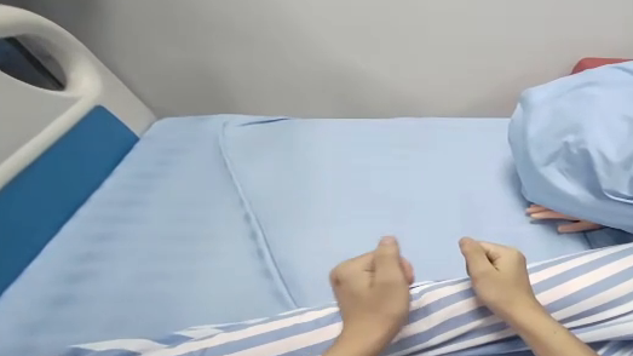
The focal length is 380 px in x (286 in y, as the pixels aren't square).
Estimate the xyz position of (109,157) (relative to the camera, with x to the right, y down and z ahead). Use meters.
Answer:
(-0.304, -0.029, 0.855)

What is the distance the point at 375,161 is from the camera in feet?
2.371

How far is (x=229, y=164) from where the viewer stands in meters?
0.791

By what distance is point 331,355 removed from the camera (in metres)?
0.262

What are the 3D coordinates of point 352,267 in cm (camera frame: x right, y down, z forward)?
(2.3, 9.0, 30.5)

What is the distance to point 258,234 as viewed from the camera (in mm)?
630

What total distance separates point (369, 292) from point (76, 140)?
644 mm

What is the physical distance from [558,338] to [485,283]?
0.293ft

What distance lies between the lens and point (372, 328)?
0.881 ft

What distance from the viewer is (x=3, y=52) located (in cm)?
137.4

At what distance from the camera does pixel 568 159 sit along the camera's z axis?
1.382ft

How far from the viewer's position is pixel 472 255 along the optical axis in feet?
1.054

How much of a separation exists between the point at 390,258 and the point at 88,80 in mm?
726

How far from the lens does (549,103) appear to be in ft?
1.567

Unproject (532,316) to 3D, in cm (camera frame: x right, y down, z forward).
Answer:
(16.9, 15.3, 26.8)
